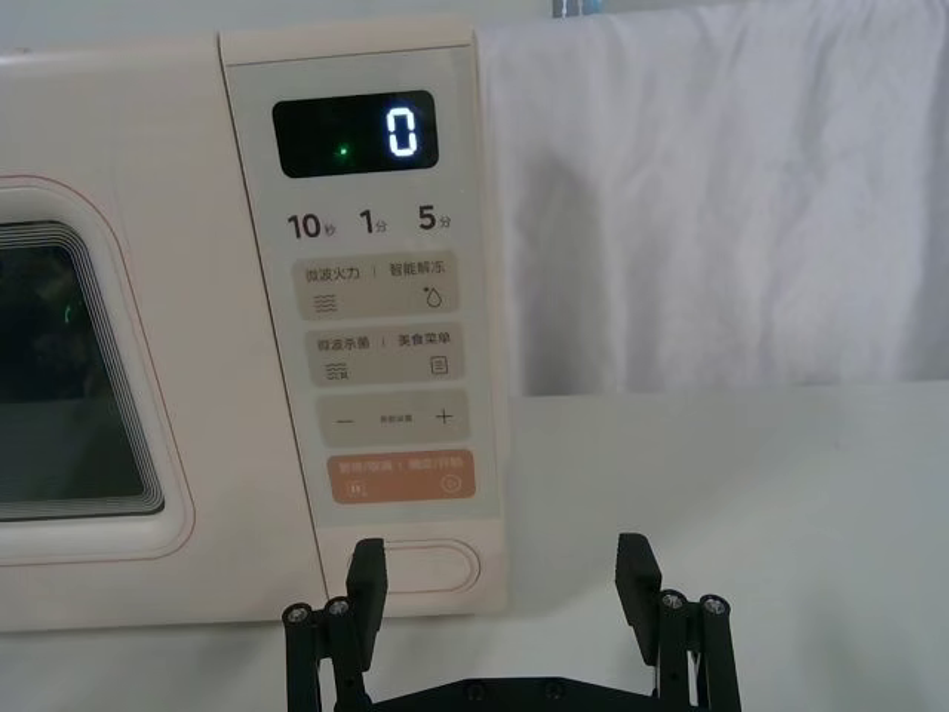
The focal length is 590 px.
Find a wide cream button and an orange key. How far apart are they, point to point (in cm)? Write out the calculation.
Wide cream button: at (430, 567), depth ≈ 25.3 cm
Orange key: at (399, 476), depth ≈ 23.6 cm
Difference in the image plane ≈ 4.4 cm
Depth difference = 25.3 - 23.6 = 1.7 cm
Straight-line distance = √(difference in the image plane² + depth difference²) = √(4.4² + 1.7²) = 4.7 cm
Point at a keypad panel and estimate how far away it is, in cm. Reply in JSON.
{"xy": [378, 373], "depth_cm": 21.9}
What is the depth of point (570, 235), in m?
0.533
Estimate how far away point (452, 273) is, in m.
0.206
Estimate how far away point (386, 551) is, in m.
0.249
